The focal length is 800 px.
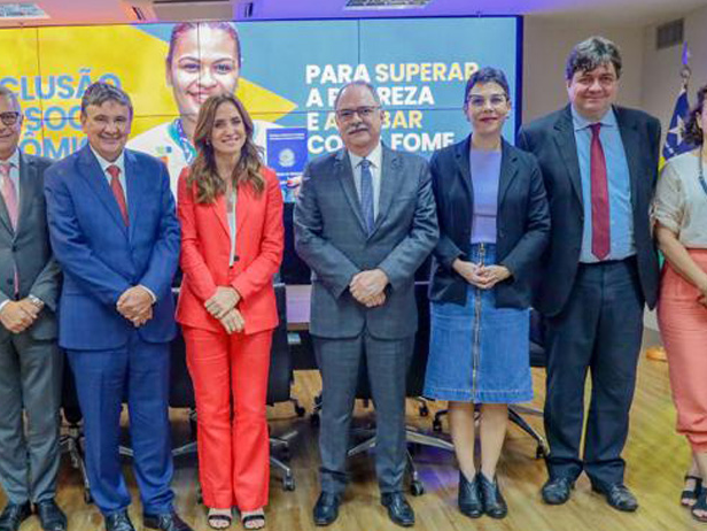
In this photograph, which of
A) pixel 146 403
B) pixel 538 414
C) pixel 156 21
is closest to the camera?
pixel 146 403

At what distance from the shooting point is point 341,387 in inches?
126

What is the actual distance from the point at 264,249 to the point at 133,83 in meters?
4.41

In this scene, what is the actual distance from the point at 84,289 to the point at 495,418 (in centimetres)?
177

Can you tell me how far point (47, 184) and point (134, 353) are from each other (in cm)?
71

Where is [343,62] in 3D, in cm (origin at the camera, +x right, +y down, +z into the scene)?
(-11, -175, 712)

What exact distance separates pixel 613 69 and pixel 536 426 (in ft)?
7.10

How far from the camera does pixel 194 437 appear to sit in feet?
14.0

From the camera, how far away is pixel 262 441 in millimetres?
3154

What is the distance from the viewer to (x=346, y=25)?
711 cm

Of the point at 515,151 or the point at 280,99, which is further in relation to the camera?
the point at 280,99

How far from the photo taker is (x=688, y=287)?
335 centimetres

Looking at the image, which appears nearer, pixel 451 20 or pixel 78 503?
pixel 78 503

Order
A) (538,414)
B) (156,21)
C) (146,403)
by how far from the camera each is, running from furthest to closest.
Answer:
(156,21) > (538,414) > (146,403)

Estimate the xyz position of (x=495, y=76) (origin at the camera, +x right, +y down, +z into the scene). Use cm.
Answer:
(52, -70, 314)

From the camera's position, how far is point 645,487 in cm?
370

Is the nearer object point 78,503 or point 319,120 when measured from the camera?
point 78,503

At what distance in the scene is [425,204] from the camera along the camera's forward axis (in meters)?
3.20

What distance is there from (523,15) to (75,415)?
537cm

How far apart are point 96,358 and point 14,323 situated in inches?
13.0

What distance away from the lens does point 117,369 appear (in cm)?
297

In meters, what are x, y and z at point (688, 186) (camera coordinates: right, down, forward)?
(1.28, -0.30, 3.32)

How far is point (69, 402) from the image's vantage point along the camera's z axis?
3.78 metres
